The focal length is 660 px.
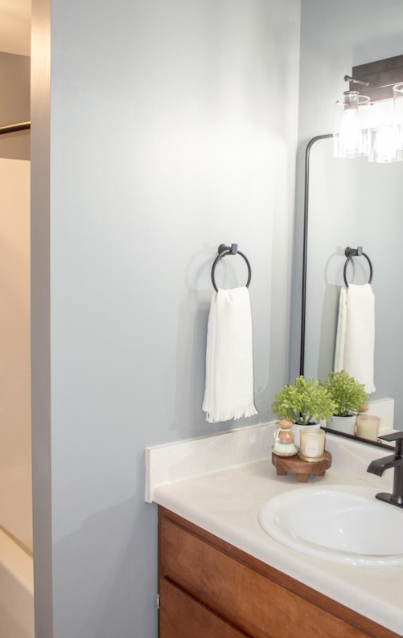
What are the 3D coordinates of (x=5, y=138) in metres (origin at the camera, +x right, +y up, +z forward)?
(-0.97, 0.89, 3.24)

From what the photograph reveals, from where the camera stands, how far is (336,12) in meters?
2.10

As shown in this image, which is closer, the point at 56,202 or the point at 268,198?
the point at 56,202

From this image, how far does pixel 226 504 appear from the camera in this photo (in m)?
1.83

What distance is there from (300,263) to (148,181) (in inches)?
26.0

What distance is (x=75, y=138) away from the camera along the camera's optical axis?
1736 mm

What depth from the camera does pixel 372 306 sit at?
6.68 feet

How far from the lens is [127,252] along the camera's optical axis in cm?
186

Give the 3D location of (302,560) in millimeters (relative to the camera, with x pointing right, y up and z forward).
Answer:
(225, -537, 1501)

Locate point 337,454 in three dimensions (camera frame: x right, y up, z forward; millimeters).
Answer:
(430, -429, 2133)

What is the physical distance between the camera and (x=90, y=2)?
1726mm

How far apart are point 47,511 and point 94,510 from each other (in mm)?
134

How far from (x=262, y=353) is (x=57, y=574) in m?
0.93

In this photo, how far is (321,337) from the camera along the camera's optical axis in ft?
7.21

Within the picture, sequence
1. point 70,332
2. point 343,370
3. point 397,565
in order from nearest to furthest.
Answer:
1. point 397,565
2. point 70,332
3. point 343,370

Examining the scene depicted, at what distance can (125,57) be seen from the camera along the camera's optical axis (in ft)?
5.93

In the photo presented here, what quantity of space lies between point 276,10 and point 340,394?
126 centimetres

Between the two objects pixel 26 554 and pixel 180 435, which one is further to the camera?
pixel 26 554

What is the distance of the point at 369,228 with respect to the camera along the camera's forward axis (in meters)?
2.03

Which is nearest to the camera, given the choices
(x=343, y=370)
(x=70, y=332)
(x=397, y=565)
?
(x=397, y=565)

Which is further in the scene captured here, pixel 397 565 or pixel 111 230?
pixel 111 230

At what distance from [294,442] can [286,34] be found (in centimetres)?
133

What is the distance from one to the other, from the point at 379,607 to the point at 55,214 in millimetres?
1176
